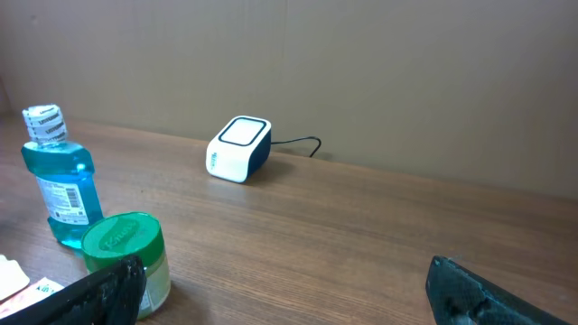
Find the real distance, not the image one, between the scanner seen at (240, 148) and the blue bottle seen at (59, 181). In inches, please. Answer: 10.6 inches
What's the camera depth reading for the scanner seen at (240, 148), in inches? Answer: 20.6 inches
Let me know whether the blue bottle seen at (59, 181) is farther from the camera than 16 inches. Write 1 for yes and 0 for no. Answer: 0
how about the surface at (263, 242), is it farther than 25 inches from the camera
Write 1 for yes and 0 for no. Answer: 0
